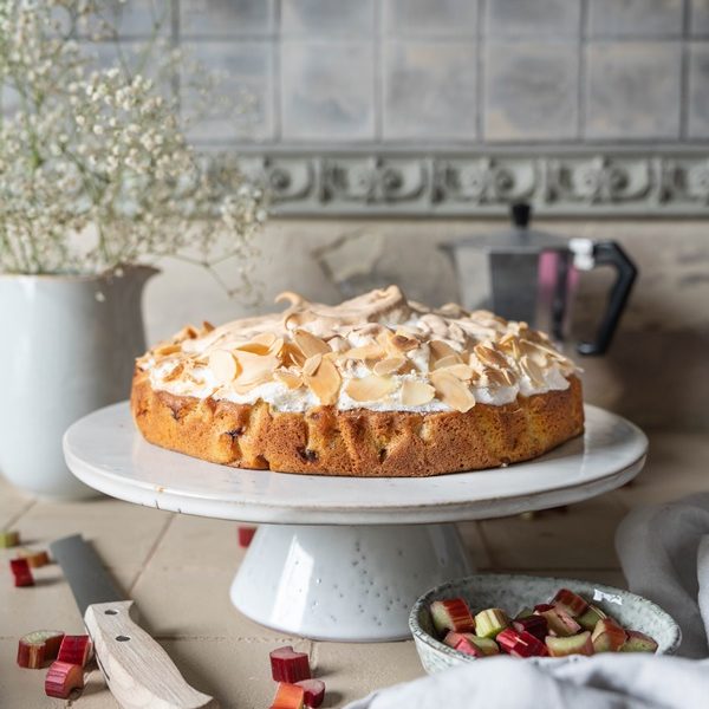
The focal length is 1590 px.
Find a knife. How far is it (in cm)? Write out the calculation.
Location: (122, 637)
Opposite edges: (57, 540), (170, 708)
Span in pixels = sqrt((170 - 57)**2 + (708 - 540)**2) = 202 px
Real span ~ 10.1 cm
Depth = focal length * real span / span in pixels = 1590 * 10.1 / 202 = 79.5 cm
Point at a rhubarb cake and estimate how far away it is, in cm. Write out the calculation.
Location: (358, 389)
Opposite edges: (135, 389), (578, 389)
Span in pixels = 578 - 135 = 443 px
Real span ~ 23.8 cm
Depth = focal length * real span / span in pixels = 1590 * 23.8 / 443 = 85.4 cm
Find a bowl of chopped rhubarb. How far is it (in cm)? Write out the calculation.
Location: (534, 620)
Opposite edges: (409, 620), (676, 623)
Span in pixels = sqrt((676 - 409)**2 + (623 - 620)**2) = 267 px
Real span ~ 13.3 cm
Depth = focal length * real span / span in pixels = 1590 * 13.3 / 267 = 79.2 cm
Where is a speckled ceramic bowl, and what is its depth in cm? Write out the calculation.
Location: (527, 597)
Opposite edges: (411, 613), (667, 613)
Span in pixels = 667 - 411 = 256 px
Real span ~ 13.0 cm
Depth = focal length * real span / span in pixels = 1590 * 13.0 / 256 = 80.7 cm
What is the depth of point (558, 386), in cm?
89.8
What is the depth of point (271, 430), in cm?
84.3
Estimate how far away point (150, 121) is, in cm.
106.5
